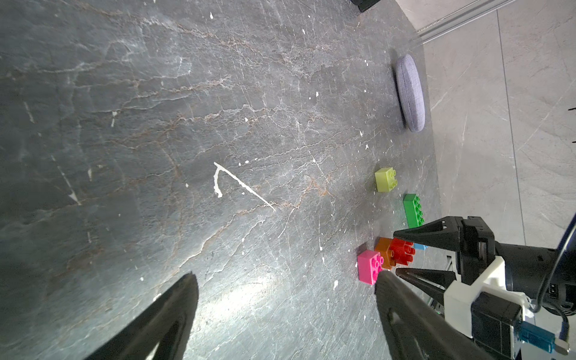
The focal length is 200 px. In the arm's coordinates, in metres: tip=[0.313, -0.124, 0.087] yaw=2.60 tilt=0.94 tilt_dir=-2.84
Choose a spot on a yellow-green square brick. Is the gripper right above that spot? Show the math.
Yellow-green square brick: at (387, 183)
Where the gripper would land: (220, 259)
Error right in the picture ≈ 0.271 m
Error up in the picture ≈ 0.074 m
Picture right, in the arm's axes = (cos(yaw), sin(yaw)) = (cos(2.60), sin(2.60)) = (-0.857, 0.516)
Picture up, in the arm's axes = (-sin(yaw), cos(yaw)) = (-0.516, -0.857)
Move = error right × picture right + error up × picture up = 0.271 × (-0.857, 0.516) + 0.074 × (-0.516, -0.857) = (-0.270, 0.076) m
Target = tip + move = (0.313, -0.124) + (-0.270, 0.076) = (0.043, -0.048) m
Length of the move = √((-0.270)² + 0.076²) = 0.280 m
Lined up (within 0.02 m)? 0.280 ≥ 0.02, so no
